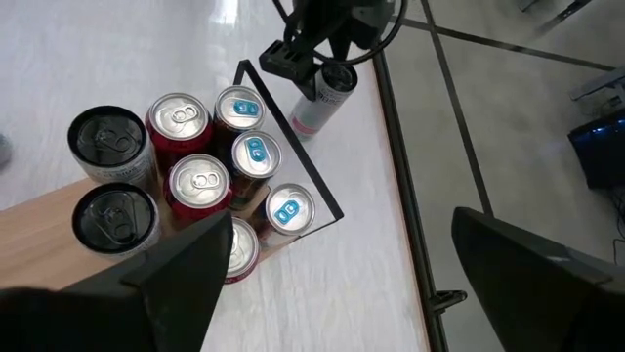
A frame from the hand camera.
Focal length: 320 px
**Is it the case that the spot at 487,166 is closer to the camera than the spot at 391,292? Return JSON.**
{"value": false}

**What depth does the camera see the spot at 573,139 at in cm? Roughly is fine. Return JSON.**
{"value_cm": 243}

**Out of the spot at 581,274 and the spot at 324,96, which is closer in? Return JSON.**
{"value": "spot at 581,274"}

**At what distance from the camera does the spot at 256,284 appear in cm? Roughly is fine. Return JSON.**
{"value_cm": 45}

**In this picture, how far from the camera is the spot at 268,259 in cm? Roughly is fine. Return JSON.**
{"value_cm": 46}

